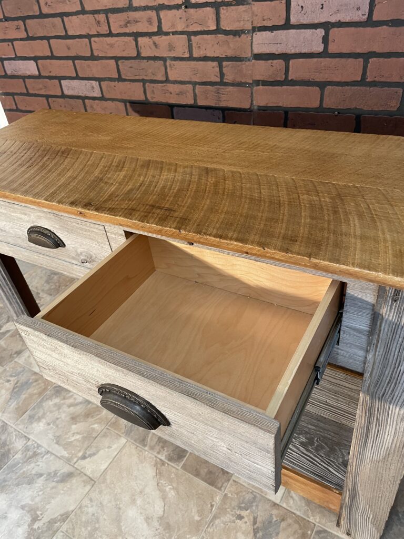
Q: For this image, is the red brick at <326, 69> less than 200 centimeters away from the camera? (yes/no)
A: yes
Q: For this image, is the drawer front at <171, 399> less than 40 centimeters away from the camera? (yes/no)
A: no
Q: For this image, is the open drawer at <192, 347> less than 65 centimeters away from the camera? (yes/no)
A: no
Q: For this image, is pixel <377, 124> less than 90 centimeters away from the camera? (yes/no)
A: no
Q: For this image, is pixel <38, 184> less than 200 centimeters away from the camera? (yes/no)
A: yes
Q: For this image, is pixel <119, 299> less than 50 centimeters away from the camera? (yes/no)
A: no
